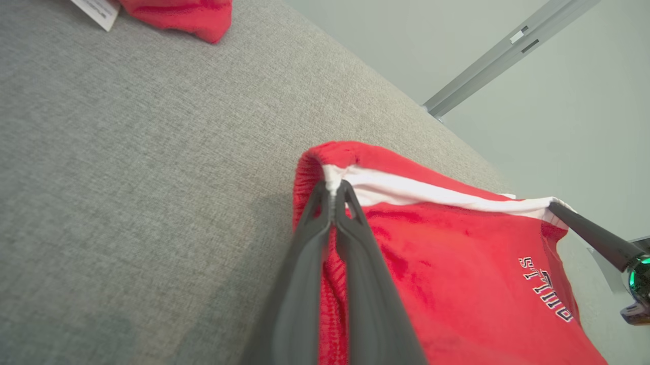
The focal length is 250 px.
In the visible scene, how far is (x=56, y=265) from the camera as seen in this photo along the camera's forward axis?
7.9 cm

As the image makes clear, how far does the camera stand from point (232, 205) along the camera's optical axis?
0.12 meters

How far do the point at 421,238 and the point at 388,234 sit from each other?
0.03 meters

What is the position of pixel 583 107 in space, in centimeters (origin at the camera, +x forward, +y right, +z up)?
(53.3, 59.3, 15.9)

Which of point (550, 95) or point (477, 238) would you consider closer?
point (477, 238)

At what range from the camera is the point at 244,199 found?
0.12 m

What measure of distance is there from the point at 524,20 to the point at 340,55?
0.44 m

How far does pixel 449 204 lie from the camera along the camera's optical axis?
18.5 centimetres

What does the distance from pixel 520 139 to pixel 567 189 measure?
28.0 cm

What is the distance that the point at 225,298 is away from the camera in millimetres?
101

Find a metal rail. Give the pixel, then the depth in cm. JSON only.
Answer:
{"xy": [508, 45], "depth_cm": 47.8}

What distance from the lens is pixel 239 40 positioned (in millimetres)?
174

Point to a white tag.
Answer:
(96,7)

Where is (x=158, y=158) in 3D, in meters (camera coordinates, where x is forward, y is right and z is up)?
(0.110, -0.074, 0.008)

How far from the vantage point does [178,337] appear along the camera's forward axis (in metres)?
0.09

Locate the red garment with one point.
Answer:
[457,268]

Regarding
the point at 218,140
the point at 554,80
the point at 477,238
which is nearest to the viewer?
the point at 218,140

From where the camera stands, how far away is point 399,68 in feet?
1.83

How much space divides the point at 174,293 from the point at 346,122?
0.499ft

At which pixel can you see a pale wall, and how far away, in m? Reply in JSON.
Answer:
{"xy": [559, 102], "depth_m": 0.539}

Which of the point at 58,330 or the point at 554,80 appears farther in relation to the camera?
the point at 554,80
